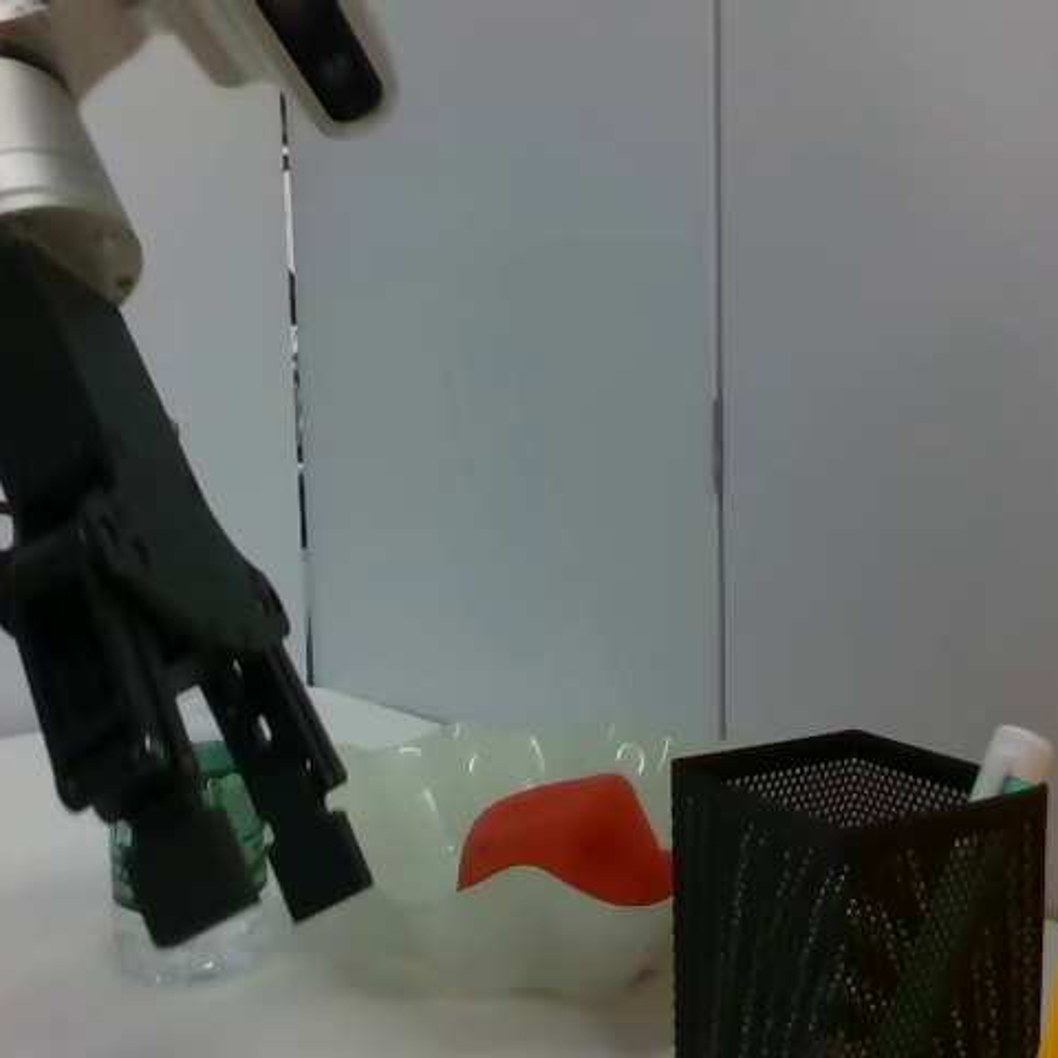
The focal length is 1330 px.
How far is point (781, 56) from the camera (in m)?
0.614
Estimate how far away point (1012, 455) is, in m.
0.546
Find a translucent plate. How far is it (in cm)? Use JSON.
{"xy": [461, 918], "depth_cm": 44.9}
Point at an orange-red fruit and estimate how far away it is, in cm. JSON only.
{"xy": [563, 845], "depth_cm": 49.2}
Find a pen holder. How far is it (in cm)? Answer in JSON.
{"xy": [847, 904], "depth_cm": 33.0}
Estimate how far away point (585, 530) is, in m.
0.753
